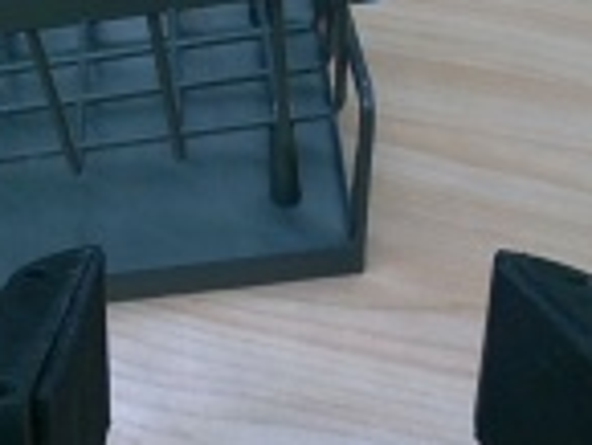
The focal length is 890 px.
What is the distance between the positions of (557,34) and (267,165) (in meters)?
0.129

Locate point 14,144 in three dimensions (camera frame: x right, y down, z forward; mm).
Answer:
(-88, -24, 272)

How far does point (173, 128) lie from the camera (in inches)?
9.48

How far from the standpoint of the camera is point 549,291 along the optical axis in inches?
3.69

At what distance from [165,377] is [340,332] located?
4.9cm

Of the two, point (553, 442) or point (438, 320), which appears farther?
point (438, 320)

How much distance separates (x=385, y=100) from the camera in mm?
308

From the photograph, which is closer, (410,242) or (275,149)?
(275,149)

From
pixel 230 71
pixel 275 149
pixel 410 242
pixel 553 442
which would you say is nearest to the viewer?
pixel 553 442

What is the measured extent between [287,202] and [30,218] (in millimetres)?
76

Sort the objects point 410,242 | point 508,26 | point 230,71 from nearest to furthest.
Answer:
point 410,242
point 230,71
point 508,26

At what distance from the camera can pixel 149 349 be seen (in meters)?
0.243

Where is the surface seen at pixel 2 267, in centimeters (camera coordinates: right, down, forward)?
(-8.5, 1.3, 24.9)

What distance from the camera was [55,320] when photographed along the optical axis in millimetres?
85

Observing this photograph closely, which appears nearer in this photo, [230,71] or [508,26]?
[230,71]

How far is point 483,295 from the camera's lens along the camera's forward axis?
0.823ft

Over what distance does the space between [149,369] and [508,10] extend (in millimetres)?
194

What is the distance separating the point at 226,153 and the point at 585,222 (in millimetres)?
108

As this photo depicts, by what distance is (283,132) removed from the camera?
236 millimetres

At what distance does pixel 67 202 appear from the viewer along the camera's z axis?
0.857 feet

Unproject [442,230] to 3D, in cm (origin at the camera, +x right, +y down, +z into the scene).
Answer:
(4.3, 0.3, 26.8)

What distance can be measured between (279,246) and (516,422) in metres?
0.158

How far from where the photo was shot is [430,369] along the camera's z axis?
0.774 feet
